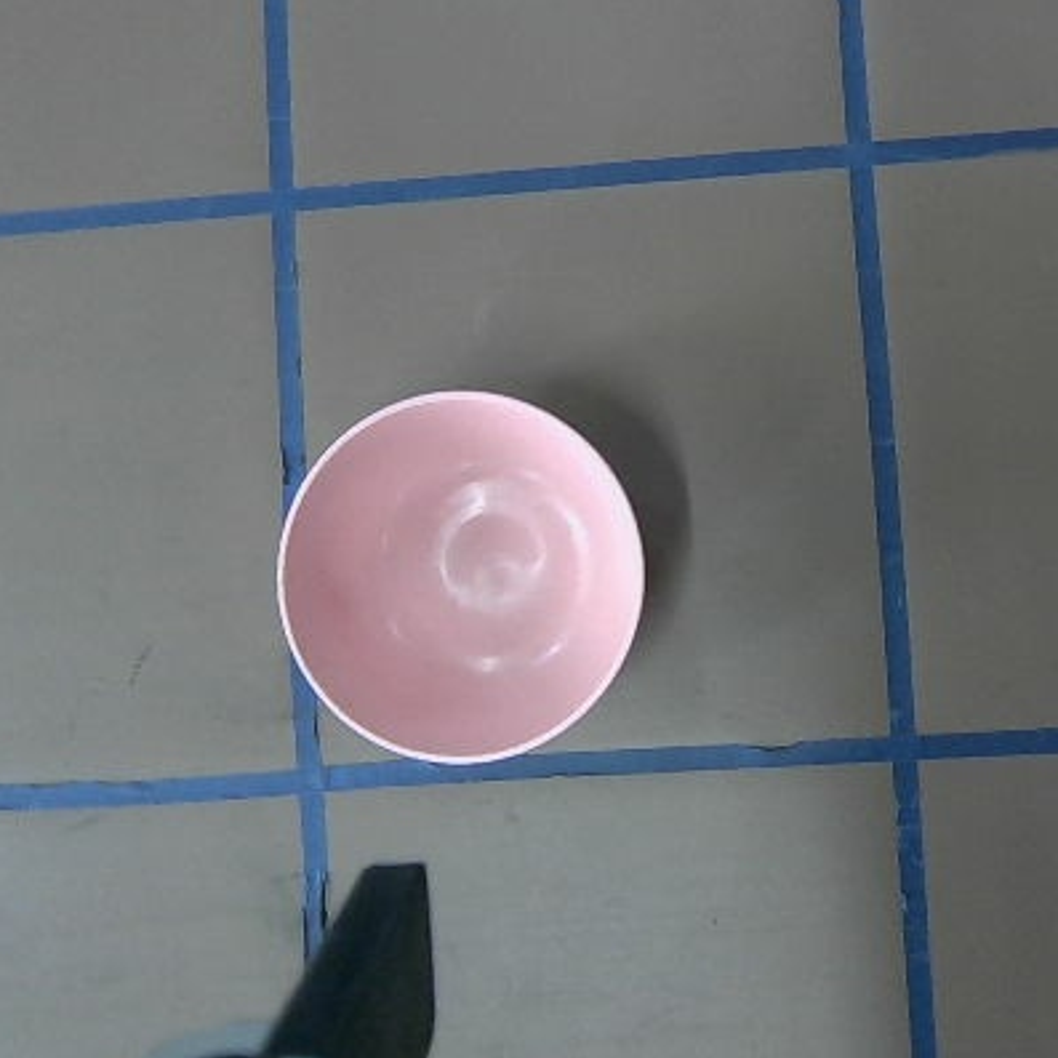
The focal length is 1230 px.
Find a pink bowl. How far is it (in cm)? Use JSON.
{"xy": [462, 547], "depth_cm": 49.6}
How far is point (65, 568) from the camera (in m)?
0.514
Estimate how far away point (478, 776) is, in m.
0.499
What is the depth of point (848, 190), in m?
0.500
